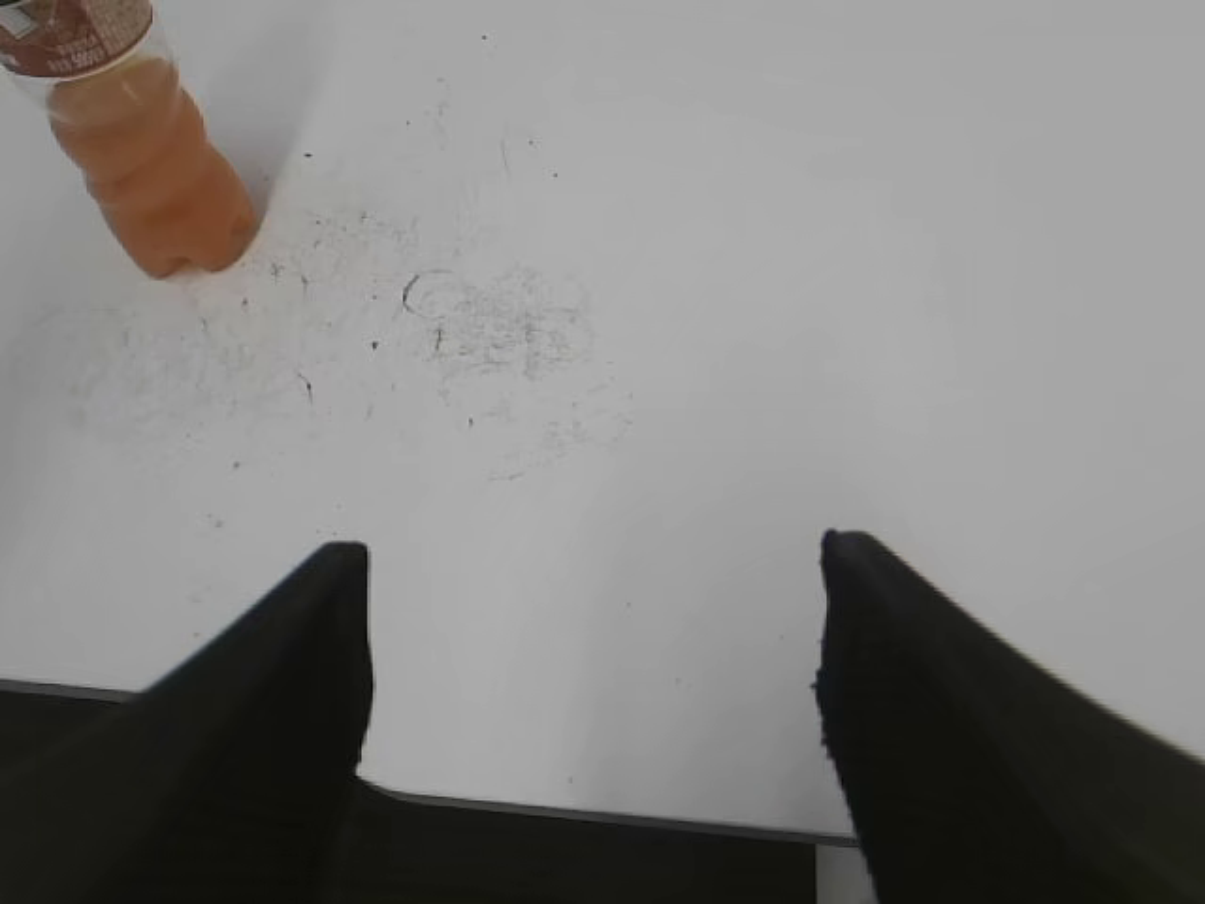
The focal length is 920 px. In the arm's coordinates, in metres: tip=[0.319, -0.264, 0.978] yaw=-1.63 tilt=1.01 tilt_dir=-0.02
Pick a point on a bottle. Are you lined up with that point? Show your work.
Bottle: at (142, 149)
Where the gripper would land, going straight down: (631, 859)
Error right in the picture ≈ -0.185 m
Error up in the picture ≈ 0.251 m
Picture right, in the arm's axes = (cos(yaw), sin(yaw)) = (cos(-1.63), sin(-1.63)) = (-0.059, -0.998)
Picture up, in the arm's axes = (-sin(yaw), cos(yaw)) = (0.998, -0.059)
Move = error right · picture right + error up · picture up = -0.185 · (-0.059, -0.998) + 0.251 · (0.998, -0.059) = (0.261, 0.170) m
Goal = tip + move = (0.319, -0.264) + (0.261, 0.170) = (0.580, -0.094) m
Distance to move = √(0.261² + 0.170²) = 0.311 m
Lined up (within 0.02 m)? 0.311 ≥ 0.02, so no
